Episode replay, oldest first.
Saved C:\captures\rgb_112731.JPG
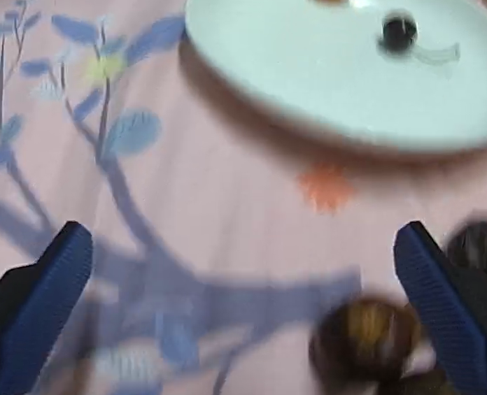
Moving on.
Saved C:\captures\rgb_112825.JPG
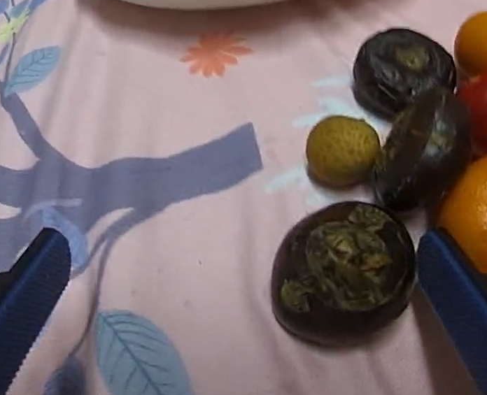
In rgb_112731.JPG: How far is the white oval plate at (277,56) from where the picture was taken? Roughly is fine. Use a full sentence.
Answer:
The camera is separated from the white oval plate at (277,56) by 280 mm.
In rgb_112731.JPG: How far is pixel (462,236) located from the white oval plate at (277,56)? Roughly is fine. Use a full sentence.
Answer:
The direct distance between pixel (462,236) and the white oval plate at (277,56) works out to 171 mm.
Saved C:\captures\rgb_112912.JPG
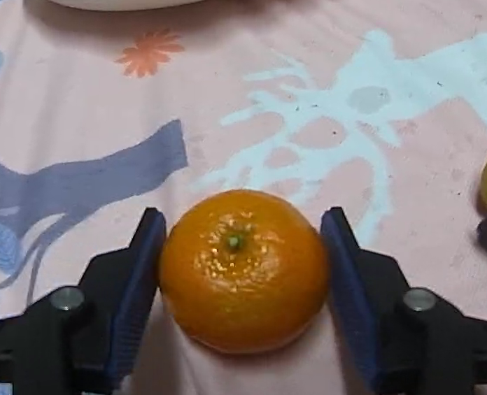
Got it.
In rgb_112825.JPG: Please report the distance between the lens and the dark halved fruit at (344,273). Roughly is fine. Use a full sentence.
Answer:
The dark halved fruit at (344,273) appears at a camera distance of 106 mm.
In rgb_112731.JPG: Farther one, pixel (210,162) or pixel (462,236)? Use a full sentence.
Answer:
Of the pair pixel (210,162) and pixel (462,236), the one farther out is pixel (210,162).
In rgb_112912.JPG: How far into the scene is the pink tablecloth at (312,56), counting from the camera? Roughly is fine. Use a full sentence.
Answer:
The camera depth at the pink tablecloth at (312,56) is 171 mm.
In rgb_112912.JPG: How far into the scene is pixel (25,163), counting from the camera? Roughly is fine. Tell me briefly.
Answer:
The camera depth at pixel (25,163) is 166 mm.
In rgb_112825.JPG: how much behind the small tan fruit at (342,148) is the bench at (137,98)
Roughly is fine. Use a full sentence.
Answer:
Seen from the camera, the bench at (137,98) lies further off than the small tan fruit at (342,148) by about 54 mm.
